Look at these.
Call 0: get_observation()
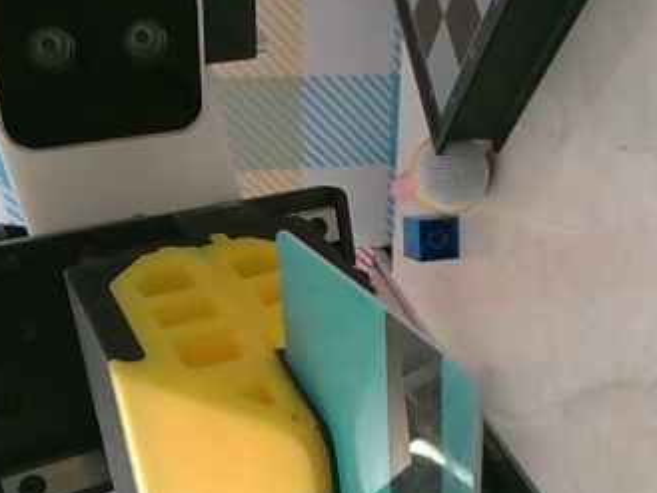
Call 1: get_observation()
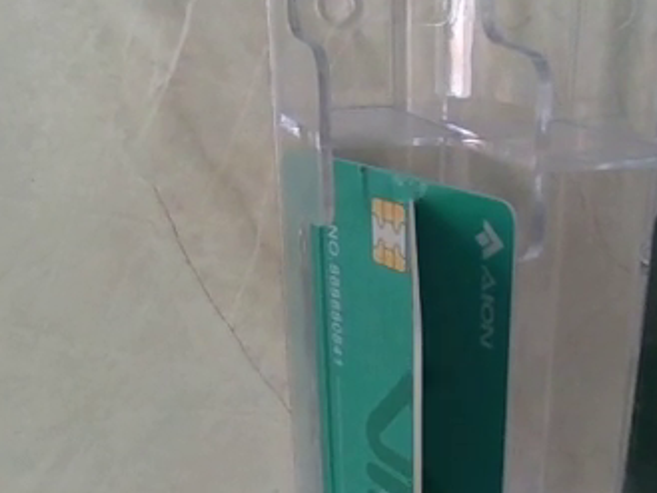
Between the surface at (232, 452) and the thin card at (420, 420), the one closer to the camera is the thin card at (420, 420).
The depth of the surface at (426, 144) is 5.7 inches.
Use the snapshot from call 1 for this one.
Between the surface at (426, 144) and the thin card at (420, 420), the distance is 2.0 inches.
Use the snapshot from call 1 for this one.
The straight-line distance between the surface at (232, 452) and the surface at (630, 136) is 4.0 inches.
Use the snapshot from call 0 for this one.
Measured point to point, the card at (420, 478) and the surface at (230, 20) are 4.8 inches apart.
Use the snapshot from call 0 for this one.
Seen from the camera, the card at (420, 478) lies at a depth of 3.6 inches.
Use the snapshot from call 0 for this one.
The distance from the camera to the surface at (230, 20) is 7.0 inches.
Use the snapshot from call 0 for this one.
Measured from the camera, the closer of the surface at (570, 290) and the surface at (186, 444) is the surface at (186, 444).
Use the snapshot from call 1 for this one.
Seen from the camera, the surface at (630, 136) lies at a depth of 5.9 inches.
